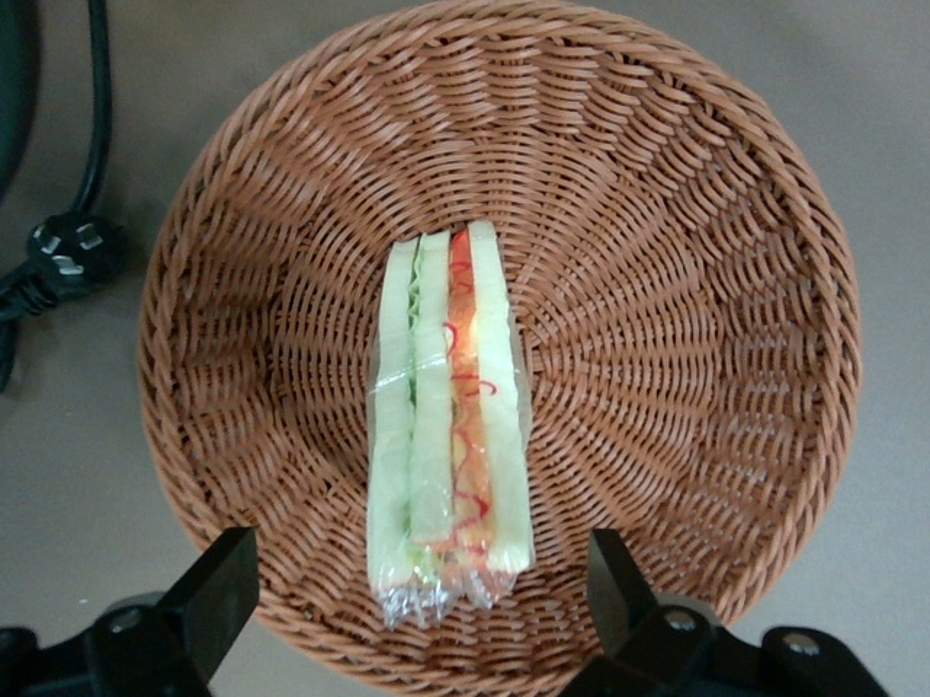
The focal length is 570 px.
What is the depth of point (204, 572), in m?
0.123
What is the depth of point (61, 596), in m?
0.296
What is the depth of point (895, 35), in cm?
27.1
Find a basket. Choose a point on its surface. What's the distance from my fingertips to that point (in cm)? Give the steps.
Where the fingertips would meet: pixel (427, 536), depth: about 16.3 cm
Basket: pixel (673, 240), depth: about 26.2 cm
Forward = object depth - fingertip depth = 26.2 - 16.3 = 9.9 cm
Right of the fingertips: about 10.7 cm
Down from the fingertips: about -10.6 cm
Total distance = sqrt(forward^2 + right^2 + down^2) = sqrt(9.9^2 + 10.7^2 + (-10.6)^2) = 18.0 cm
